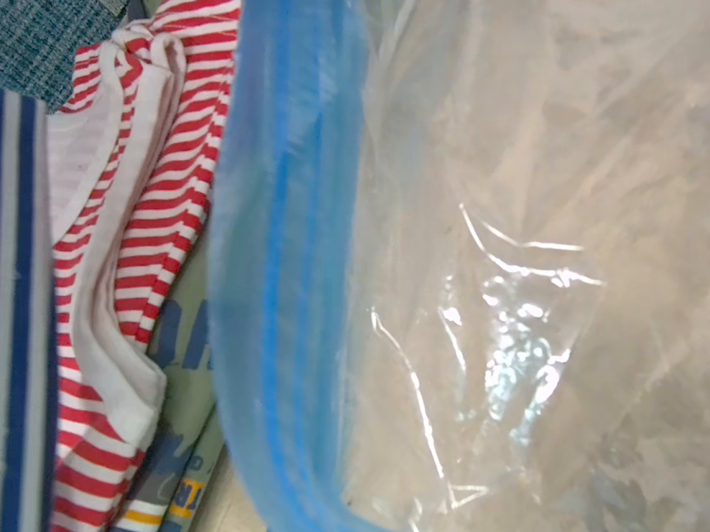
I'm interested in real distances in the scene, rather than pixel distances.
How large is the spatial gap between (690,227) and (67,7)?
2.077 ft

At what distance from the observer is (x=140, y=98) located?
0.259m

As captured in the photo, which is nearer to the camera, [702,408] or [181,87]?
[702,408]

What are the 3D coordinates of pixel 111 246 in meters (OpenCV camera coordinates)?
(-0.099, -0.006, 0.231)

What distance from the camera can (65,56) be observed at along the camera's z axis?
0.591m

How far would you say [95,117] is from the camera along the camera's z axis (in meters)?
0.282

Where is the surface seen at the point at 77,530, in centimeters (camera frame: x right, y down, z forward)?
(-8.9, 8.3, 17.3)

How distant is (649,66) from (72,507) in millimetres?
241

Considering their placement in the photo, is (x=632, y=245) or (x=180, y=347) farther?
(x=180, y=347)

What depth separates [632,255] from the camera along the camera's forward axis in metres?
0.132

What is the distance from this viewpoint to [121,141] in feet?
0.861

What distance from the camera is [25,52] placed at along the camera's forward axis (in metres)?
0.570

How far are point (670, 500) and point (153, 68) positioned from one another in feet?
0.890

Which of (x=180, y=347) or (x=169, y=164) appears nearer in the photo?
(x=180, y=347)

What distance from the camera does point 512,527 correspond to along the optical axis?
0.396 ft

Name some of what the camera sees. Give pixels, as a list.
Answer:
- blue zip strip [289, 265]

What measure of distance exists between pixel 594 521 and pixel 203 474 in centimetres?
14.0

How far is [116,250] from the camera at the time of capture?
23.2 centimetres
